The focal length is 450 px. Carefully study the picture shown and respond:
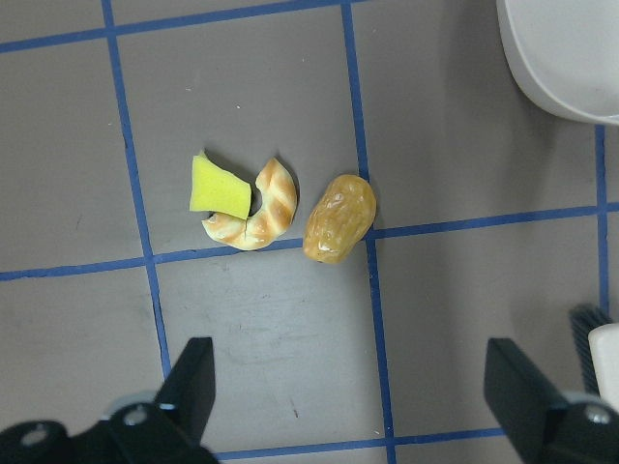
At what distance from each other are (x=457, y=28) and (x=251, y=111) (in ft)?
0.74

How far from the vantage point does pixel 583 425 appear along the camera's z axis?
0.09 metres

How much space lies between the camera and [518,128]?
45.7 cm

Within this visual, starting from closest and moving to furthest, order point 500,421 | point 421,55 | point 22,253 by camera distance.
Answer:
point 500,421
point 421,55
point 22,253

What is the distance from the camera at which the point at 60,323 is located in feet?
1.62

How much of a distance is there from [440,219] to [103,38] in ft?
1.30

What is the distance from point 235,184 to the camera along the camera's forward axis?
0.45 m

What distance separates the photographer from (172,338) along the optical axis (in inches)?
19.34

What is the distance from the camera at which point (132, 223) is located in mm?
481

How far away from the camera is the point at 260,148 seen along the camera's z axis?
1.538 feet

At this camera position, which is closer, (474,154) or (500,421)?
(500,421)

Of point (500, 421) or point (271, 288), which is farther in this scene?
point (271, 288)

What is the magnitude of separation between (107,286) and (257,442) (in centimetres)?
23.9

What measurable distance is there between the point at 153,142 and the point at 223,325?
0.21m

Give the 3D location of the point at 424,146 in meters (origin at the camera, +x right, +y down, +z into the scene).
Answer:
(0.114, -0.087, 0.462)

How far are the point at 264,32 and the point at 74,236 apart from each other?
0.972 feet

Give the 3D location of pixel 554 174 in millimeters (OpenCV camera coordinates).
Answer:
(248, -58, 459)

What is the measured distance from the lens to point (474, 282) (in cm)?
47.2

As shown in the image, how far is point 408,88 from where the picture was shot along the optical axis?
1.500 ft

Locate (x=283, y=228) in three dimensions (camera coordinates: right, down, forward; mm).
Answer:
(-31, -3, 463)

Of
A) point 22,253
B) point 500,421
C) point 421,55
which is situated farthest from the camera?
point 22,253

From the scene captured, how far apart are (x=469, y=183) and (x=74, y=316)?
0.45 meters

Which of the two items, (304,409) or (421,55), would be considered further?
(304,409)
